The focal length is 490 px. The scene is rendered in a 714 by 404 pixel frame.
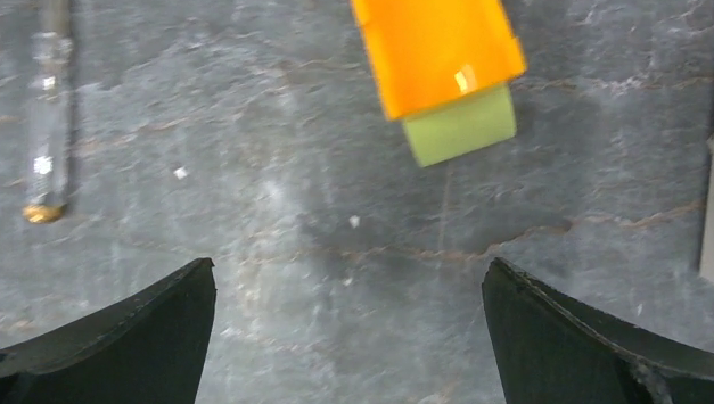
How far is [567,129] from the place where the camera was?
0.553ft

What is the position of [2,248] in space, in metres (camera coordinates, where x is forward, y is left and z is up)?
(0.216, 0.157, -0.021)

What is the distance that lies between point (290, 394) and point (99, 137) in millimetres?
131

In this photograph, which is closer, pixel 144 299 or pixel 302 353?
pixel 144 299

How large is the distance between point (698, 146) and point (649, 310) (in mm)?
58

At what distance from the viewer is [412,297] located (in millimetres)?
187

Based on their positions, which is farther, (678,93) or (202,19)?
(202,19)

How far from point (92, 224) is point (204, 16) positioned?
0.098m

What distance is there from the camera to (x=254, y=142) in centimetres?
18.8

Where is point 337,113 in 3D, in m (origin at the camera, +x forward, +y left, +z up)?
(0.181, 0.007, 0.032)

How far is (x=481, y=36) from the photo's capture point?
0.370 feet

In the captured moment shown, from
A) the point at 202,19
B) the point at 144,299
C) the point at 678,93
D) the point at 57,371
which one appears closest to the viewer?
the point at 57,371

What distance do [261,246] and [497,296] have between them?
97mm

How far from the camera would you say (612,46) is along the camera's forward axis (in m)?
0.162

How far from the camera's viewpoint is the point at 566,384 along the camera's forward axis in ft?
0.301

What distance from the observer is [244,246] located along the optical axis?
19.5 centimetres

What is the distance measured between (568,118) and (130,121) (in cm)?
16.5

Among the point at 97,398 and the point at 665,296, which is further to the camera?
the point at 665,296

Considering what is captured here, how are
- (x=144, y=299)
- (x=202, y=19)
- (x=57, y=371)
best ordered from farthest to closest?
(x=202, y=19) → (x=144, y=299) → (x=57, y=371)

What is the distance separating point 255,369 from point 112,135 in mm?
112

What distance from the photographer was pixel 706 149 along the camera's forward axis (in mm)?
162

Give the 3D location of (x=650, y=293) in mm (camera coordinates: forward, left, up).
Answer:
(172, -103, -32)

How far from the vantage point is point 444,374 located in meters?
0.189
